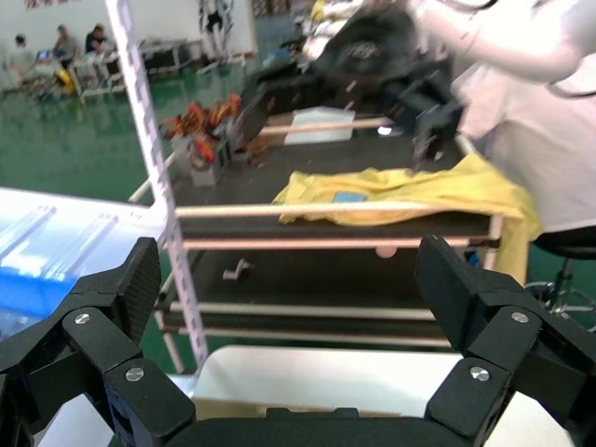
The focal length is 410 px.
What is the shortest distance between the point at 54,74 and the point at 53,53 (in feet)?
1.02

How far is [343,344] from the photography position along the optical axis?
4.567 feet

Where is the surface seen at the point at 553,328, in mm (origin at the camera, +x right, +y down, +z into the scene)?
(65, 27, 108)

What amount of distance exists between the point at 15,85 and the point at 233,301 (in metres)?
6.52

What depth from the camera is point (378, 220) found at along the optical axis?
1.13m

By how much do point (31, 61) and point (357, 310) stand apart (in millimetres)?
6661

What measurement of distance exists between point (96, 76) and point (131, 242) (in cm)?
652.7

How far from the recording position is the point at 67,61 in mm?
5844

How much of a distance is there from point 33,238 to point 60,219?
0.06 metres

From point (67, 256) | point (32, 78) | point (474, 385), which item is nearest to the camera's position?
point (474, 385)

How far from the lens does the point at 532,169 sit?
1337 millimetres

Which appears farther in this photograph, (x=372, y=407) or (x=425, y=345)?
(x=425, y=345)

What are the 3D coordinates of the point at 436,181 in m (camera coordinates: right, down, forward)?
(0.375, -0.116, 1.145)

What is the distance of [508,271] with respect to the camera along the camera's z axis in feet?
3.57

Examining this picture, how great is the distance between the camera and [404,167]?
1.40 m

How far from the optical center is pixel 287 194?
1.27 meters

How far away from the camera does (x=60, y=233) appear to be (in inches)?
24.09

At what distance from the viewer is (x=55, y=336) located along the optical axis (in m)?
0.10

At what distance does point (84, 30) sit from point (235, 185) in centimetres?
581.3

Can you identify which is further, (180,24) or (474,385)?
(180,24)

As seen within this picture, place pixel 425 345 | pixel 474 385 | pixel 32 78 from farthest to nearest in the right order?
pixel 32 78 > pixel 425 345 > pixel 474 385

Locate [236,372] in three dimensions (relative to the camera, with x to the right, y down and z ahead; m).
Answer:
(-0.117, 0.278, 0.746)
